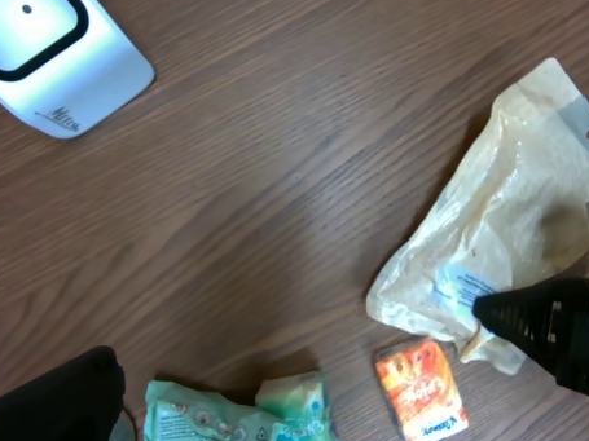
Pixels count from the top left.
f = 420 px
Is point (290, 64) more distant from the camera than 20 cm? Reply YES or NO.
YES.
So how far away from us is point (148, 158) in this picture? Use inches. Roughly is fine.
14 in.
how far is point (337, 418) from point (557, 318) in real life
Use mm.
191 mm.
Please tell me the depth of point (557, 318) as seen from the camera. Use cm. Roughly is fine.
25 cm.
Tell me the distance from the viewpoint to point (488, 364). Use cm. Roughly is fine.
34 cm.
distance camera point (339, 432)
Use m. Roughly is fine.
0.34 m.
